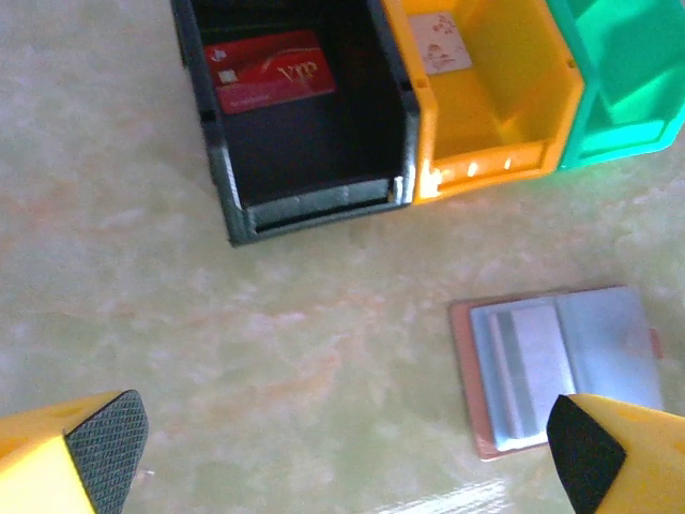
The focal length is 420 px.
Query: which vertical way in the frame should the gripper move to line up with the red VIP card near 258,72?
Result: up
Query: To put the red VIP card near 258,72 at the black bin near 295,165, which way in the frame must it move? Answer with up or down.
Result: down
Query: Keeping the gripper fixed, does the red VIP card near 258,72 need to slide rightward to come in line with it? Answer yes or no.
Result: yes
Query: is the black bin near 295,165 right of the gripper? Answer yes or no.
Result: no
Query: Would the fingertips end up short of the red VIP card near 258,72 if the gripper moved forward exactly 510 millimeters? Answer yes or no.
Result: no
